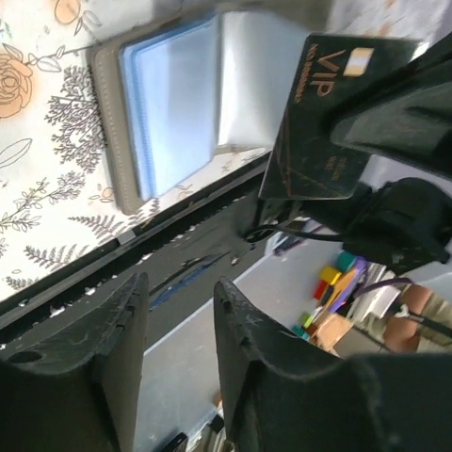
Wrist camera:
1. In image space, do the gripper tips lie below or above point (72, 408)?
above
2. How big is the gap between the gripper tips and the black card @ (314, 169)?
10.4 cm
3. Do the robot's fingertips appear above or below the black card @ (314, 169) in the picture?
below
